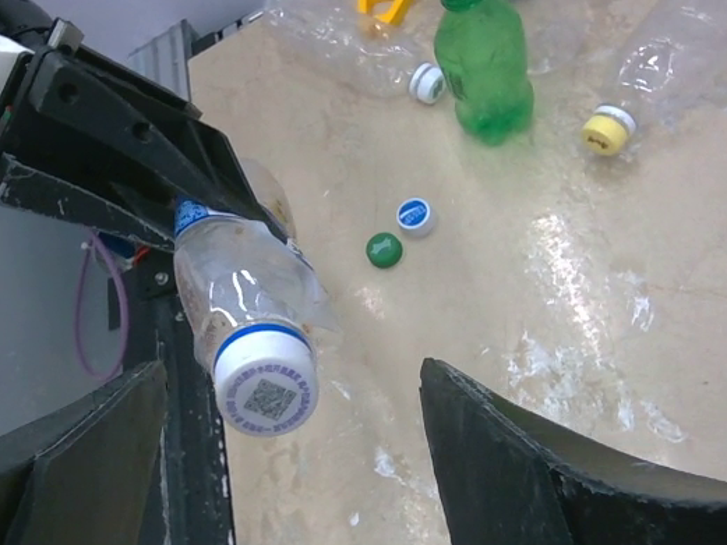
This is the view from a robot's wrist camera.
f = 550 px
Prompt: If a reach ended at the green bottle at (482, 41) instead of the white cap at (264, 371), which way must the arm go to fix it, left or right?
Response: Left.

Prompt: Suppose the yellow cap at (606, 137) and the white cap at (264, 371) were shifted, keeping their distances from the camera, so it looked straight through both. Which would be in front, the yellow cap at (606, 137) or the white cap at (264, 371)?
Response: The white cap.

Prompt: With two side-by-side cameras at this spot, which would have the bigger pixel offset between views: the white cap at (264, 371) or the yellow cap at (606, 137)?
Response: The white cap.

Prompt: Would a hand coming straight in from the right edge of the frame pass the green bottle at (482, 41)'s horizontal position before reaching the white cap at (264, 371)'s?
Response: Yes.

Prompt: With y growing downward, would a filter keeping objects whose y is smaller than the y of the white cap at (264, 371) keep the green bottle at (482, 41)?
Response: Yes.

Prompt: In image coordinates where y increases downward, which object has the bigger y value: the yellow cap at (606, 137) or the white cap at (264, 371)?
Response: The white cap.

